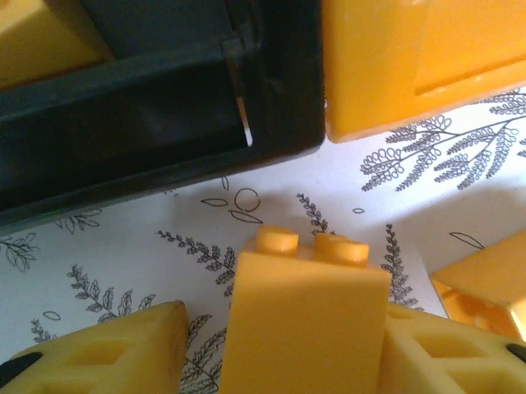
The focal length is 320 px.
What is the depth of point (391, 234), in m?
0.096
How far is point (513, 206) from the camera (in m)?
0.097
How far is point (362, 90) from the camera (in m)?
0.057
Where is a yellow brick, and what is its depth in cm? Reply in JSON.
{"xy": [50, 37], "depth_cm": 6.4}
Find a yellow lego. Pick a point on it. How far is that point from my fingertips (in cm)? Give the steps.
Where the fingertips would meet: at (271, 314), depth: about 9.4 cm
Yellow lego: at (306, 330), depth: about 6.5 cm
Forward = object depth - fingertip depth = 6.5 - 9.4 = -2.9 cm
Right of the fingertips: about 0.6 cm
Down from the fingertips: about -0.7 cm
Straight-line distance = sqrt(forward^2 + right^2 + down^2) = sqrt((-2.9)^2 + 0.6^2 + (-0.7)^2) = 3.0 cm
